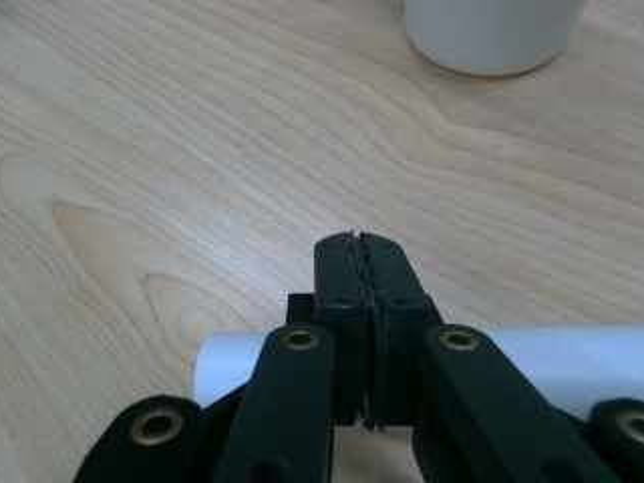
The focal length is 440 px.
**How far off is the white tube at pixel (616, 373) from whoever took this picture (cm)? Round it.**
approximately 9 centimetres

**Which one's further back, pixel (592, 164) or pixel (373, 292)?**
pixel (592, 164)

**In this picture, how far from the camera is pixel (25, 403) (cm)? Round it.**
approximately 13 centimetres

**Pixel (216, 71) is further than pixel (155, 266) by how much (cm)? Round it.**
approximately 5 centimetres

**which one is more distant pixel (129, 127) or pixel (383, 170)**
pixel (129, 127)

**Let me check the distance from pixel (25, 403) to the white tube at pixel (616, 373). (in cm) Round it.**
approximately 16 centimetres

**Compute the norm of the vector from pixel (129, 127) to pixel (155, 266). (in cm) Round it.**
approximately 7 centimetres

